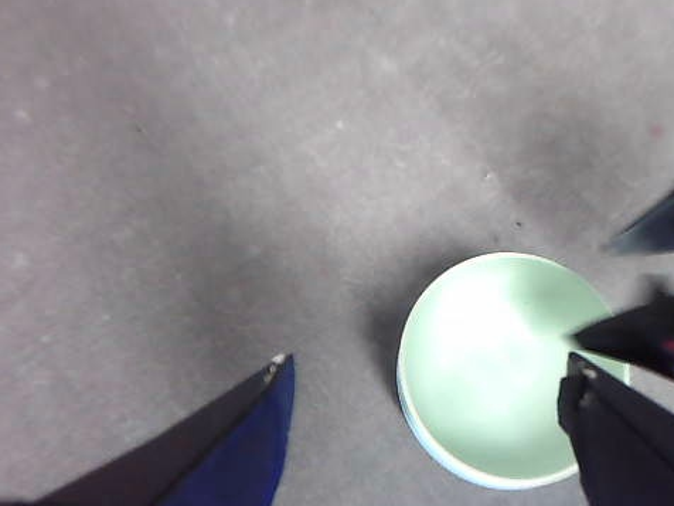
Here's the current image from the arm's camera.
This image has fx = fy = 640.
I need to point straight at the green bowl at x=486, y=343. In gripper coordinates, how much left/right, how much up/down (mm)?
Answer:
You'd move 41 millimetres to the right and 157 millimetres down.
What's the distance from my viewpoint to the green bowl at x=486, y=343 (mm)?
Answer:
Somewhere near 464 millimetres.
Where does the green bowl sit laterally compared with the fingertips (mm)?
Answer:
Close to 41 millimetres to the right.
